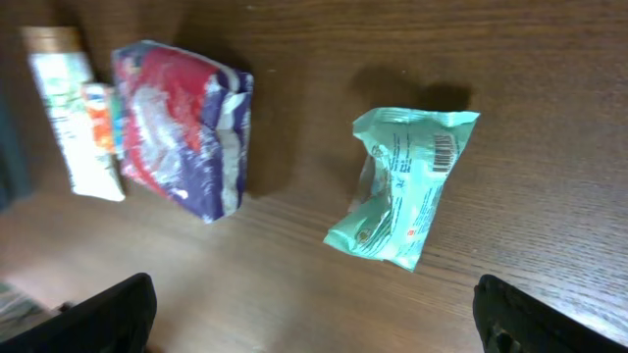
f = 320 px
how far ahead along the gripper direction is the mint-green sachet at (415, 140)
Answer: Still 9.8 cm.
